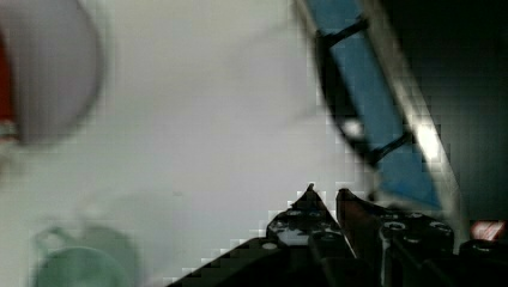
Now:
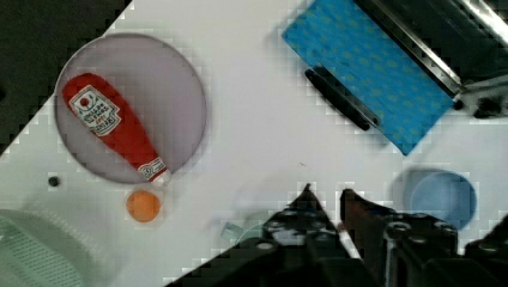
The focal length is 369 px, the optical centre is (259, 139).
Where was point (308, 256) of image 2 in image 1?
on the gripper
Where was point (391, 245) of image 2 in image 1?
on the gripper
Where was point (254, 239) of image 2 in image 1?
on the gripper
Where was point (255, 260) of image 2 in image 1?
on the gripper
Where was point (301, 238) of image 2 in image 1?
on the gripper
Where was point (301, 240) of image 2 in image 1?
on the gripper
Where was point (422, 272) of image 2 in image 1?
on the gripper
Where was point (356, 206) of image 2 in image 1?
on the gripper
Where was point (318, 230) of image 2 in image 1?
on the gripper
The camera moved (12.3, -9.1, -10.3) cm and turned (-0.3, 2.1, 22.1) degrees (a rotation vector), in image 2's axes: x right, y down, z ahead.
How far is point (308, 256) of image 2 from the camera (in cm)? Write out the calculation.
Match in image 1: it moves with the camera, so can't triangulate
Depth ~ 9.9 cm
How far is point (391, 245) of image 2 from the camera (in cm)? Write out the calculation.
Match in image 1: it moves with the camera, so can't triangulate
Depth ~ 11.9 cm
